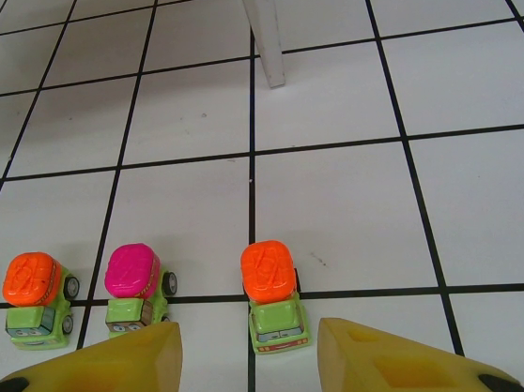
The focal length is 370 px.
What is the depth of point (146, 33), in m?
0.353
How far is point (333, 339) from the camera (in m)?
0.078
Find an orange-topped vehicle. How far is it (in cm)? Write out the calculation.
Location: (38, 286)
Edges: (41, 252), (41, 349)
Apparent span = 349 - 252 = 97 px
Real span ≈ 5.5 cm
Distance = focal length · real span / apparent span = 370 · 5.5 / 97 = 21.0 cm
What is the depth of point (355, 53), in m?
0.286
